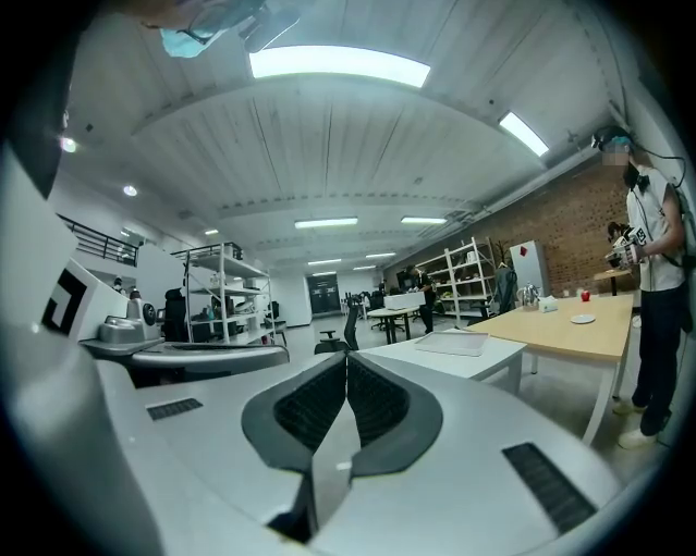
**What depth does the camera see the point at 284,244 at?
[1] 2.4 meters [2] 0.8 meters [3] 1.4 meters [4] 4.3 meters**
4

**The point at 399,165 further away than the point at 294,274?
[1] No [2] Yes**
1

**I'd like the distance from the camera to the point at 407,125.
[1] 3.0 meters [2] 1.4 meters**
2

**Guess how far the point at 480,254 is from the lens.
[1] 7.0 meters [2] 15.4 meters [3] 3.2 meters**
3

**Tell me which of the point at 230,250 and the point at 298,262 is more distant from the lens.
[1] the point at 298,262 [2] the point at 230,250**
1

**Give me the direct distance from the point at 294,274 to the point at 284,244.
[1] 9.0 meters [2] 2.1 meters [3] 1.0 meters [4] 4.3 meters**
2

